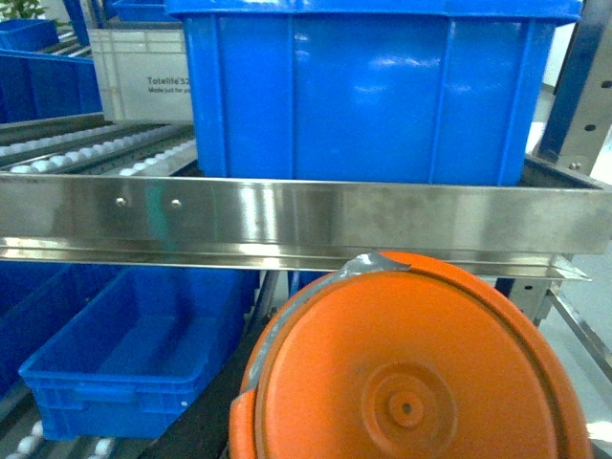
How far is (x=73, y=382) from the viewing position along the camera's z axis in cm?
67.4

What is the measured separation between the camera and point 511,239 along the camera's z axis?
1.272 ft

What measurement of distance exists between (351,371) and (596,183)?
0.424 metres

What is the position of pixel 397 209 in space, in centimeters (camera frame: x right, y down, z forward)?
(8.3, -2.7, 37.4)

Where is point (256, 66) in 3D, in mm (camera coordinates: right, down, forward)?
(-50, -155, 346)

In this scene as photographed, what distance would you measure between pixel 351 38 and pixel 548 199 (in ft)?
0.788

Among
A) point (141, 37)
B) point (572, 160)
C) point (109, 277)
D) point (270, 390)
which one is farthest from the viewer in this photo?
point (109, 277)

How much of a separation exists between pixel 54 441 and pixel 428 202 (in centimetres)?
83.5

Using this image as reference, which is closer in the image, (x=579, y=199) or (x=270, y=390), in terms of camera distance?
(x=270, y=390)

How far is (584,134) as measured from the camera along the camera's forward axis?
0.471 m

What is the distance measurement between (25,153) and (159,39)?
425 millimetres

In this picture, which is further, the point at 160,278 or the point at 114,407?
the point at 160,278

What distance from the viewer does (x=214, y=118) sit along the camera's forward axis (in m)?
0.368

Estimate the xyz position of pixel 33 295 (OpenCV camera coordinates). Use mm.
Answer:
(-657, 137, 907)

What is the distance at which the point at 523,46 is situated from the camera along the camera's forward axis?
32.9cm

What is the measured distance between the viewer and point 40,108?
0.974 metres

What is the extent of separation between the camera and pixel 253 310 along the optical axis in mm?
1090

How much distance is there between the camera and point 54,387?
26.82 inches

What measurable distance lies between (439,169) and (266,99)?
0.584 ft

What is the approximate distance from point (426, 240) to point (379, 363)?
1.062ft

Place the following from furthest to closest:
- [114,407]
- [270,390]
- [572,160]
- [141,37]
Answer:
[141,37] → [114,407] → [572,160] → [270,390]

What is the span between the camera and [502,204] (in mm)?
373

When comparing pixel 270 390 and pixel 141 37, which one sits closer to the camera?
pixel 270 390
